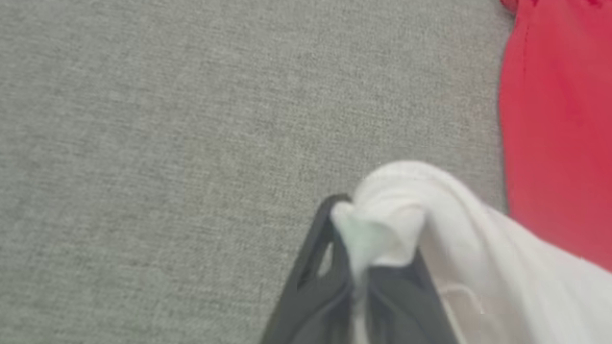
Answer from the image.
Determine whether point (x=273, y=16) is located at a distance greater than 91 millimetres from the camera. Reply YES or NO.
YES
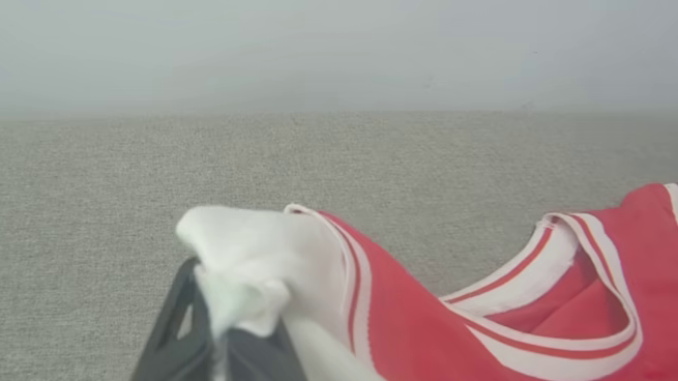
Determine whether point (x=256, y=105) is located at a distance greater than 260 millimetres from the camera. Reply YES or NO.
YES
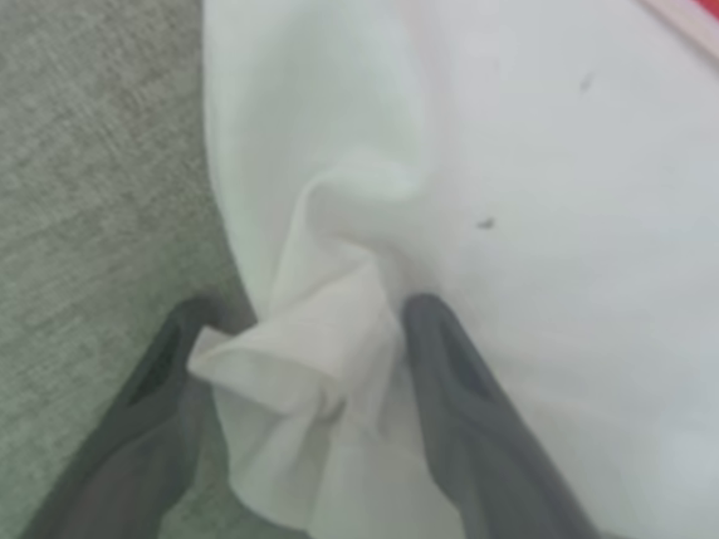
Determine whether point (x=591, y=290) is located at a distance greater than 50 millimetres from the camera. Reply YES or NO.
YES
